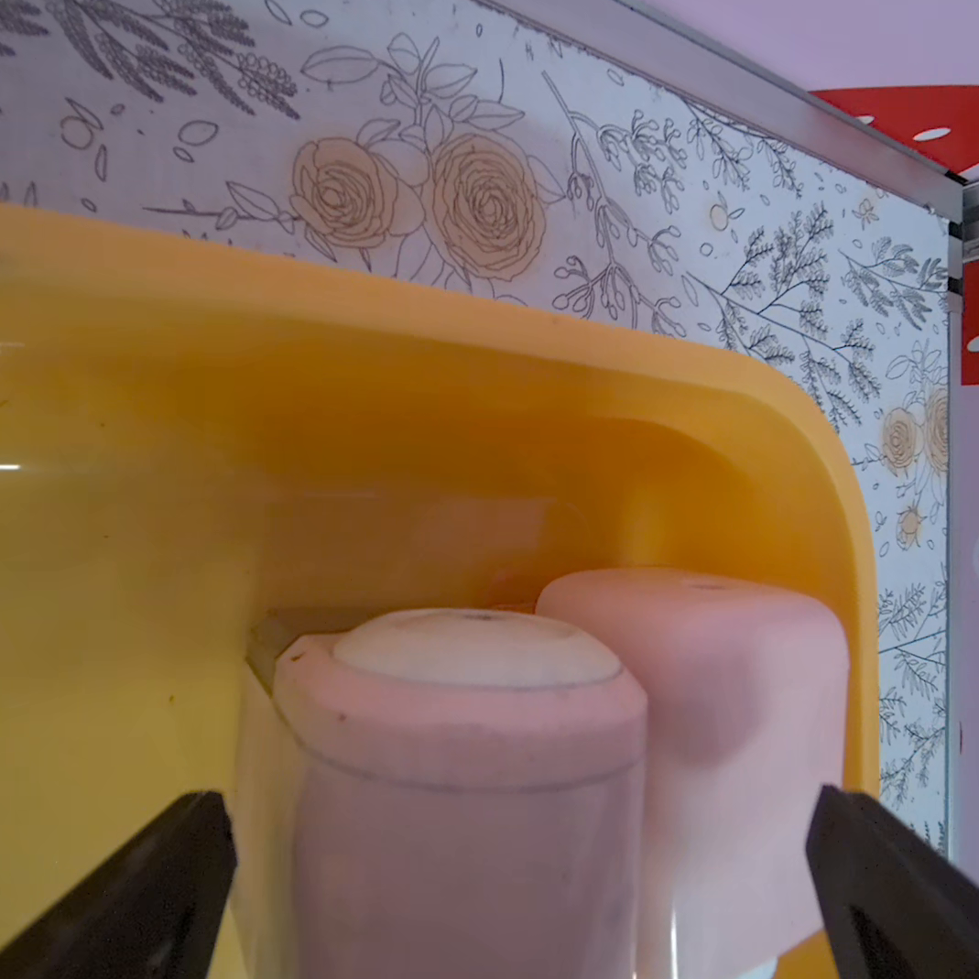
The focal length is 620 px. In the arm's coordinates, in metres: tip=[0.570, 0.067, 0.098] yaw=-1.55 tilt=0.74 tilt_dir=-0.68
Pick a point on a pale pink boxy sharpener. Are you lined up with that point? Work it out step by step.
Pale pink boxy sharpener: at (463, 718)
Going straight down, the gripper lands at: (520, 837)
Gap right in the picture: about -0.015 m
Gap up in the picture: about 0.020 m
Picture right, in the arm's axes = (cos(yaw), sin(yaw)) = (cos(-1.55), sin(-1.55)) = (0.021, -1.000)
Picture up, in the arm's axes = (-sin(yaw), cos(yaw)) = (1.000, 0.021)
Move = gap right * picture right + gap up * picture up = -0.015 * (0.021, -1.000) + 0.020 * (1.000, 0.021) = (0.020, 0.015) m
Target = tip + move = (0.570, 0.067) + (0.020, 0.015) = (0.590, 0.082) m
Distance to move = sqrt(0.020^2 + 0.015^2) = 0.025 m
Lined up (within 0.02 m)? 0.025 >= 0.02, so no
